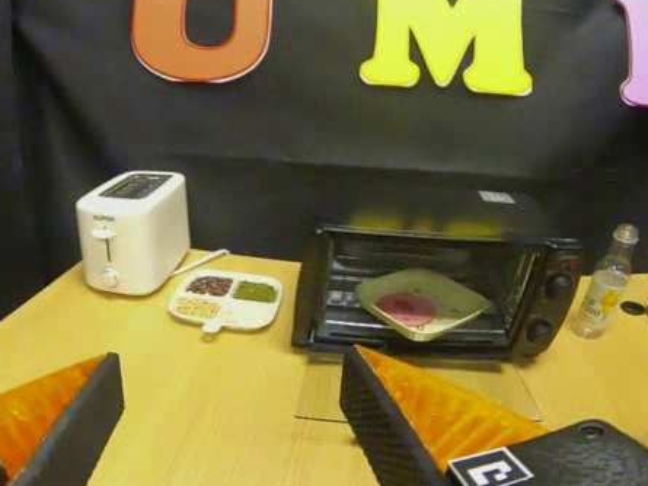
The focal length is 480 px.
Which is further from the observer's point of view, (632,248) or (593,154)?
(593,154)

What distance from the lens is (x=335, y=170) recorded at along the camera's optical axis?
0.862 metres

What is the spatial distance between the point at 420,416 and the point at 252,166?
787mm

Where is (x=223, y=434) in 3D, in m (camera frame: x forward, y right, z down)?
(0.443, -0.093, 0.231)

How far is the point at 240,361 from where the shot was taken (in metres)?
0.561

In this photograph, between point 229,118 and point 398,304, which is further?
point 229,118

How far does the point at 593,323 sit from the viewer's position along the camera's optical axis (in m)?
0.612

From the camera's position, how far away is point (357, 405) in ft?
0.479

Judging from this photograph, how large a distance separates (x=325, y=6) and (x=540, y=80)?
46.0 centimetres

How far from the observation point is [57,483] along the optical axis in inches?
3.29

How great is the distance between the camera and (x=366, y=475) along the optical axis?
0.406 meters

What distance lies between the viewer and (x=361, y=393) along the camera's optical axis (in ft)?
0.473

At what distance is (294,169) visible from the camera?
2.823 feet

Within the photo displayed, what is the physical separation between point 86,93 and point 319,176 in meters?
0.492

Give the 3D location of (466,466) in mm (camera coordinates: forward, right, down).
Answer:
(85, 32, 54)

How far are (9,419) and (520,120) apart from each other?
0.932 meters
